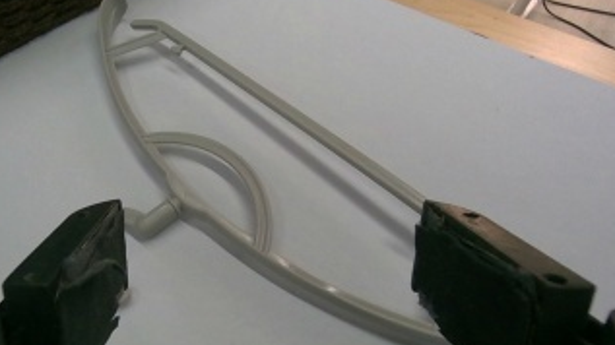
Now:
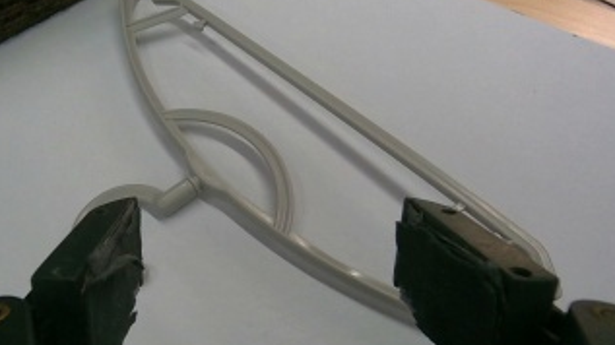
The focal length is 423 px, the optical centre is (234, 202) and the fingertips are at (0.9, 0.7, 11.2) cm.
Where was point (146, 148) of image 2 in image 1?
[127, 171]
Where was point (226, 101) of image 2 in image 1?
[205, 124]
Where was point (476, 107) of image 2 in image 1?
[443, 125]
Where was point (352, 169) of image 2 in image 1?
[327, 188]
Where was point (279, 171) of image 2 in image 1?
[257, 191]
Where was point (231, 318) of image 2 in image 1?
[213, 337]
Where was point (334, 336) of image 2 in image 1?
out of view
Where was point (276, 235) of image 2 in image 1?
[256, 254]
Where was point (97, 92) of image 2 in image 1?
[77, 116]
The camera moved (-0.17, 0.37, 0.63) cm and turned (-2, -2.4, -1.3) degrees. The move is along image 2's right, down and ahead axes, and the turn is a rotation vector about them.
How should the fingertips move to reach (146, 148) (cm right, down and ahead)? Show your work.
In image 1: (127, 171)
Lens distortion: small
Without the rotation = (127, 171) rotated by (2, 2.4, 1.3) degrees = (146, 154)
Disparity in y = 154 - 148 = 6 px, too small to triangulate
Estimated depth ≈ 28.4 cm
Right of the camera = (x - centre x) * depth / focal length = (146 - 234) * 28.4 / 423 = -5.9 cm
Down from the camera = (y - centre y) * depth / focal length = (148 - 202) * 28.4 / 423 = -3.6 cm
From the fingertips = (right, down, depth) - fingertips = (-5.9, -3.6, 28.4) - (0.9, 0.7, 11.2) = (-6.8, -4.3, 17.2) cm
Between the fingers? no
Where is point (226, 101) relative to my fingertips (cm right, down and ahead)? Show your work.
In image 1: (205, 124)
Lens distortion: small
Without the rotation = (205, 124) rotated by (2, 2.4, 1.3) degrees = (225, 108)
Disparity in y = 108 - 101 = 7 px, too small to triangulate
Estimated depth ≈ 30.8 cm
Right of the camera = (x - centre x) * depth / focal length = (226 - 234) * 30.8 / 423 = -0.6 cm
Down from the camera = (y - centre y) * depth / focal length = (101 - 202) * 30.8 / 423 = -7.4 cm
From the fingertips = (right, down, depth) - fingertips = (-0.6, -7.4, 30.8) - (0.9, 0.7, 11.2) = (-1.5, -8.1, 19.6) cm
Between the fingers? no
